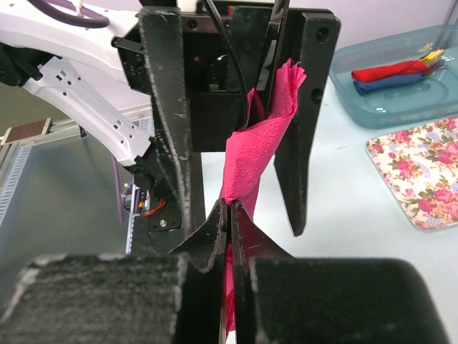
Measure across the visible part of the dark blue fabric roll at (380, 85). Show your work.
Actual size ≈ 16.0 cm
Opposite edges: (356, 88), (423, 80)
Size in the image = √((423 - 356)² + (88 - 80)²) = 67 px
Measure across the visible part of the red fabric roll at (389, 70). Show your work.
Actual size ≈ 17.3 cm
Opposite edges: (352, 77), (426, 65)
Size in the image = √((426 - 352)² + (77 - 65)²) = 75 px
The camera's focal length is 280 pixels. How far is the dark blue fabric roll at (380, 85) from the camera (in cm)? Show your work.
Distance from the camera = focal length · actual size / size in the image = 280 · 16.0 / 67 = 66.9 cm
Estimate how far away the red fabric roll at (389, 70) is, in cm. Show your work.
Distance from the camera = focal length · actual size / size in the image = 280 · 17.3 / 75 = 64.6 cm
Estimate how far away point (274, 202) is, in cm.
56.8
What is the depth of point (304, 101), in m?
0.166
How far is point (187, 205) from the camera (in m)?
0.163
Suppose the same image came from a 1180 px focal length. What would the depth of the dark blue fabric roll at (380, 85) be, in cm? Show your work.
Distance from the camera = focal length · actual size / size in the image = 1180 · 16.0 / 67 = 281.8 cm
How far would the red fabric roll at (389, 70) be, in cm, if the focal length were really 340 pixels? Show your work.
Distance from the camera = focal length · actual size / size in the image = 340 · 17.3 / 75 = 78.4 cm
